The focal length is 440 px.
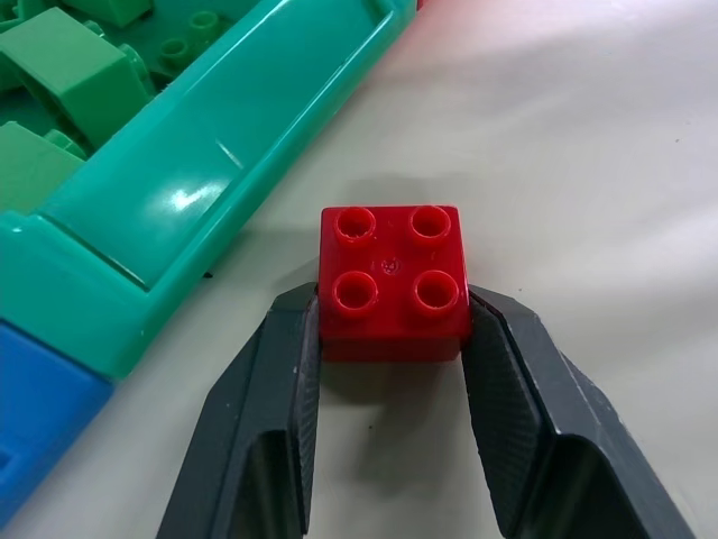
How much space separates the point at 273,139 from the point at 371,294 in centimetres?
4.5

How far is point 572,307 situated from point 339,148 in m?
0.077

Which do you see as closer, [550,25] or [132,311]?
[132,311]

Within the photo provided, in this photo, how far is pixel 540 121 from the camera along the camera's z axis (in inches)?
5.18

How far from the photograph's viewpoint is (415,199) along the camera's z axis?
12.2cm

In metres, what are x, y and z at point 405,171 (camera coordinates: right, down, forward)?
(0.014, -0.029, 0.127)

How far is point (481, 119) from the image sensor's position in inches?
5.29

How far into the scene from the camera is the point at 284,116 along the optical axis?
10.3 centimetres

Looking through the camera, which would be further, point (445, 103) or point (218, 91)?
point (445, 103)

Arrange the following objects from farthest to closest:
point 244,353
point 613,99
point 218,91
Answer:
point 613,99 > point 218,91 > point 244,353

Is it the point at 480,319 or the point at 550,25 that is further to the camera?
the point at 550,25

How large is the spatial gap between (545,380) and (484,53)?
125mm

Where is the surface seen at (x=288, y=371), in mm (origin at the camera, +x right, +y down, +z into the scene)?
(-10, 15, 65)

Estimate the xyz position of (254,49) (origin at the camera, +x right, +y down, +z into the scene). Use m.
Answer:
(-0.024, -0.051, 0.101)

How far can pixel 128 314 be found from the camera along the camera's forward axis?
0.081 meters

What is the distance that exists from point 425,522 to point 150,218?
0.264 ft

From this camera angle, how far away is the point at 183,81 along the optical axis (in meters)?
0.094

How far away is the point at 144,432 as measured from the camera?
0.320 feet

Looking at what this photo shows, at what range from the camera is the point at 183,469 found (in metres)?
0.055

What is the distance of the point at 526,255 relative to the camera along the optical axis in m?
0.111

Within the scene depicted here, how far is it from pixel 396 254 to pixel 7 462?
0.247ft

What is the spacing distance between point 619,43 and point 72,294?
17.4 cm

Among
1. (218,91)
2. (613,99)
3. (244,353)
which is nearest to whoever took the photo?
(244,353)
